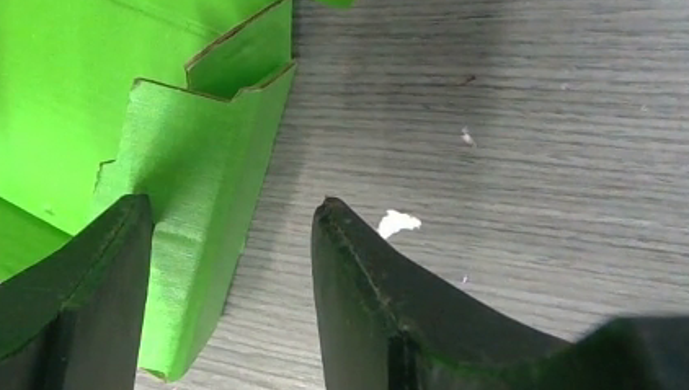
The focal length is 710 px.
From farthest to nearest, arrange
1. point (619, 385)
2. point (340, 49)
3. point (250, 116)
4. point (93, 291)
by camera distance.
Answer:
point (340, 49), point (250, 116), point (93, 291), point (619, 385)

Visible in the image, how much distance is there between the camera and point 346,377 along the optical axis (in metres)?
0.104

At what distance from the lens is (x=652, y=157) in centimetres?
14.7

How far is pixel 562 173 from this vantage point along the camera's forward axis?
0.153 metres

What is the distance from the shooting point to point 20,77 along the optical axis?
179mm

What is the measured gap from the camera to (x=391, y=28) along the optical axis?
0.151 meters

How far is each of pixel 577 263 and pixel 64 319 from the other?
0.373 ft

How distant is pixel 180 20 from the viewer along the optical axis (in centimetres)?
15.8

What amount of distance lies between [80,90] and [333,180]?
0.229 ft

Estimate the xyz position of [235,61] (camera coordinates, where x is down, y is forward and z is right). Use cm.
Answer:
(-2.7, 13.8, -2.2)

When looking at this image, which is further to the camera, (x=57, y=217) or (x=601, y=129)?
(x=57, y=217)

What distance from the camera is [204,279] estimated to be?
5.98 inches

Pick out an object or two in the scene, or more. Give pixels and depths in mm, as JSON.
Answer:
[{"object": "box", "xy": [49, 22], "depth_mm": 168}]

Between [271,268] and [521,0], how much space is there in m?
0.090

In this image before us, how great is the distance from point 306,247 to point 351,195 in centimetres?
2.0

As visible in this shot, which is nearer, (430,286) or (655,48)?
(430,286)

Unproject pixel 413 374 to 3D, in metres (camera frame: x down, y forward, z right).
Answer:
(0.016, 0.066, 0.006)

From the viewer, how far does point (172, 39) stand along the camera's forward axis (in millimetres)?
162
